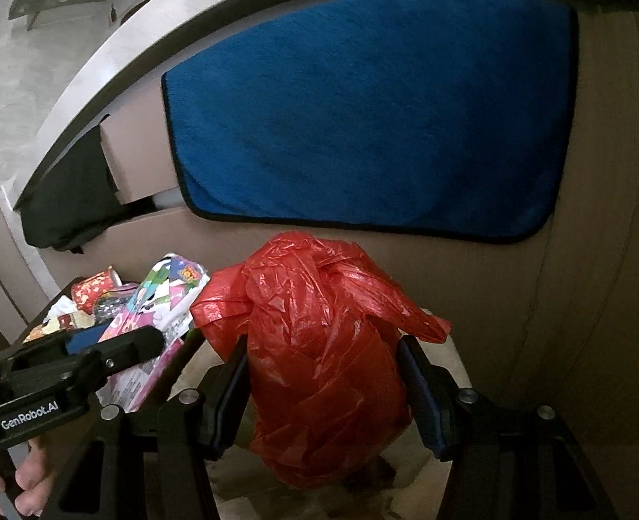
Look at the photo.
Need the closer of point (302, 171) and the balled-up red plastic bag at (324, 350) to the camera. The balled-up red plastic bag at (324, 350).
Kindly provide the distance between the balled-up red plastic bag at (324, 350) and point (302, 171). 18.3 centimeters.
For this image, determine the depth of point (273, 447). 8.7 centimeters.
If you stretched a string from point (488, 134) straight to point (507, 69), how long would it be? 5.5 centimeters.
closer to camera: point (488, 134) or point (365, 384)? Point (365, 384).
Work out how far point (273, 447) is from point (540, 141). 25.0 centimeters.
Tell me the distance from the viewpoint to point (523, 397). 32.0 centimeters.
